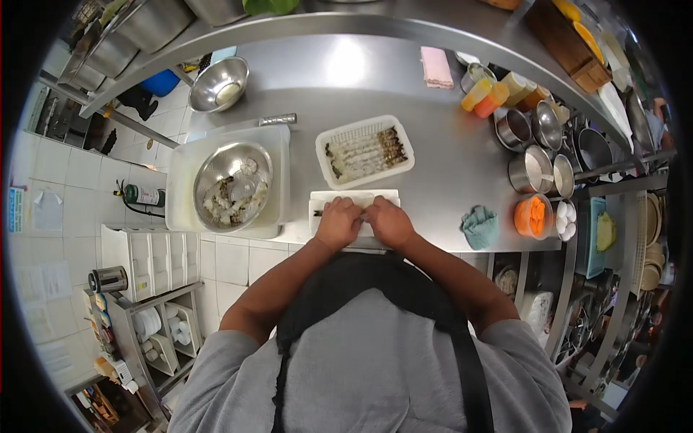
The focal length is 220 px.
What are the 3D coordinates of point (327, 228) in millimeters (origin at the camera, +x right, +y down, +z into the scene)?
(-40, 37, 497)

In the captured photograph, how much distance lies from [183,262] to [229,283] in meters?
0.381

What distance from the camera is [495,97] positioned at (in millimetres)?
486

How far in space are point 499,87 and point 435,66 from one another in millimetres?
245

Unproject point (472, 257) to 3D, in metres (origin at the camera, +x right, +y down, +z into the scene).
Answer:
(0.876, 0.315, 1.324)

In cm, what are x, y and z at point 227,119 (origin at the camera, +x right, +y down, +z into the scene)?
(-39.6, -31.2, 62.6)

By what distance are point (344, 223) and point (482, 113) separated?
1.941 feet

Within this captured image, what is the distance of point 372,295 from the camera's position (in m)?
0.272

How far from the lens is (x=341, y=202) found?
0.533 meters

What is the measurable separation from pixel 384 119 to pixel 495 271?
1.239m

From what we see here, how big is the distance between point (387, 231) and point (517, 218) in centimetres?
46.6

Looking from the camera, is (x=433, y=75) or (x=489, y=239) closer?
(x=489, y=239)

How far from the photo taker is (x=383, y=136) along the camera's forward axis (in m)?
0.571

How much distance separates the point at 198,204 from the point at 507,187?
94.6cm

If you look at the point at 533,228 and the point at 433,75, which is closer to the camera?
the point at 533,228

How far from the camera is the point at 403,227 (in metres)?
0.478

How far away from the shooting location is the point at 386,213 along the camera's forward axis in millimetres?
486

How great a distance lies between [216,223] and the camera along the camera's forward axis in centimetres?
50.7

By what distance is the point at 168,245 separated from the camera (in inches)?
40.87

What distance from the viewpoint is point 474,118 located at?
650mm
